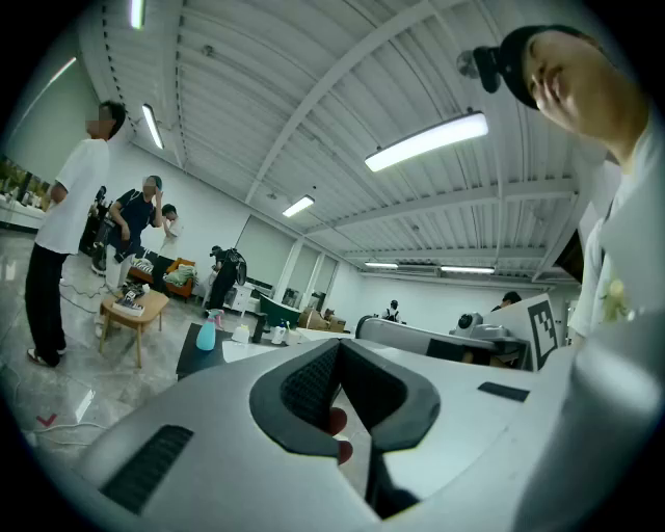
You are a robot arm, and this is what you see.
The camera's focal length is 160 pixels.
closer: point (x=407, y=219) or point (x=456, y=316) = point (x=407, y=219)
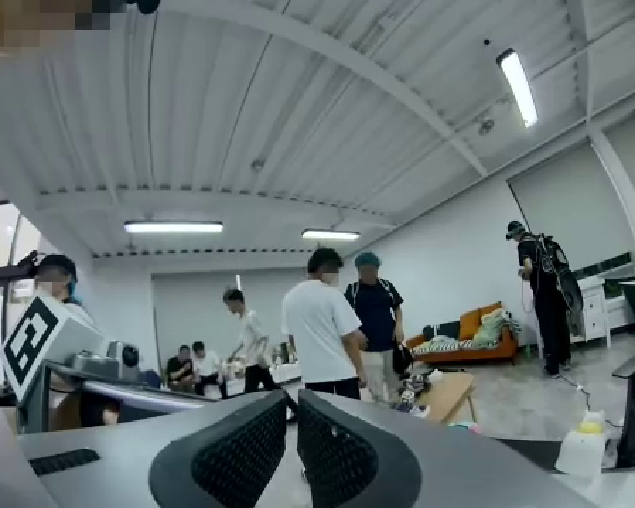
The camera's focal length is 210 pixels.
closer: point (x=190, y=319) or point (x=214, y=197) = point (x=214, y=197)
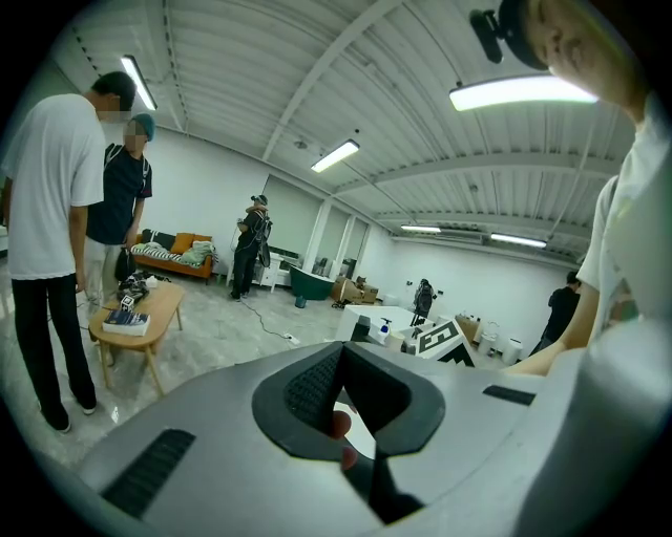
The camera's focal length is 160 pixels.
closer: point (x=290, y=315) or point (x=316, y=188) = point (x=290, y=315)
